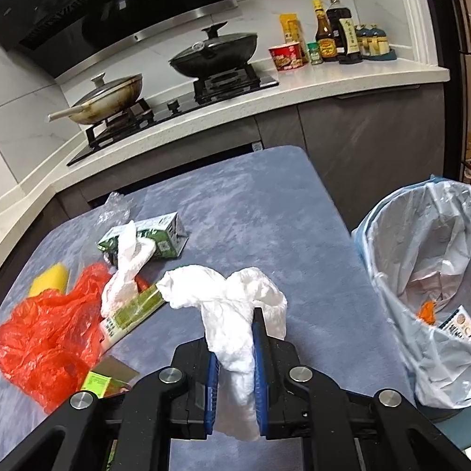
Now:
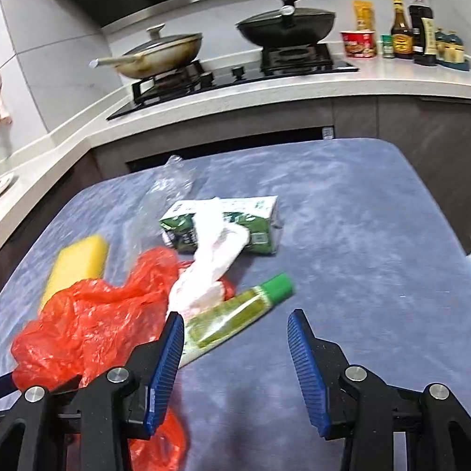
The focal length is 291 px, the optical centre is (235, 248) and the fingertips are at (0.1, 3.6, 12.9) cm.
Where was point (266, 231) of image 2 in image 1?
[167, 239]
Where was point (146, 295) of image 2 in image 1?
[84, 296]
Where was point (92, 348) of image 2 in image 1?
[47, 334]
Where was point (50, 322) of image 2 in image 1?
[19, 317]
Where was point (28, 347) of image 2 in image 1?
[6, 340]
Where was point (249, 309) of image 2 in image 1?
[154, 298]
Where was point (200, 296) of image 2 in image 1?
[119, 292]
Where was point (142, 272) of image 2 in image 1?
[81, 281]
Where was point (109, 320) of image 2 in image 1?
[60, 315]
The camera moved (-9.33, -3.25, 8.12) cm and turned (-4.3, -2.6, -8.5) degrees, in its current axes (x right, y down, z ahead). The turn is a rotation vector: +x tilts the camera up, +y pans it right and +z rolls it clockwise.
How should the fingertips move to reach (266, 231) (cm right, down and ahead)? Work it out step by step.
Match in image 1: (167, 239)
Lens distortion: small
With the camera's turn undone = (167, 239) rotated by (4.3, 2.6, 8.5) degrees = (184, 208)
Parallax in x = 184 - 266 = -82 px
Pixels from centre = 184 - 235 = -51 px
Depth = (focal length × move right - pixels from centre × move ahead) / parallax = (291 × (-9.33) - (-51) × 8.12) / (-82) = (-2715.03 - (-414.12)) / (-82) = -2300.91 / (-82) = 28.1 cm
Right of the camera = (x - centre x) × depth / focal length = (266 - 235) × 28.1 / 291 = 3.0 cm
Down from the camera = (y - centre y) × depth / focal length = (231 - 248) × 28.1 / 291 = -1.6 cm
Offset = (right, down, depth) - fingertips = (3.0, -1.6, 28.1) - (0.1, 3.6, 12.9) = (2.9, -5.2, 15.2) cm
Would the fingertips close on that exact spot? no
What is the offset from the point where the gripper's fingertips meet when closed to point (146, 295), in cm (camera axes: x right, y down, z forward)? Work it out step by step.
Match in image 1: (84, 296)
Lens distortion: too large to triangulate
Depth by eye ≈ 24.0 cm
Right of the camera ≈ -7.7 cm
Down from the camera ≈ 4.0 cm
Offset = (right, down, depth) - fingertips = (-7.7, 4.0, 24.0) - (0.1, 3.6, 12.9) = (-7.8, 0.4, 11.1) cm
Would the fingertips close on that exact spot? no
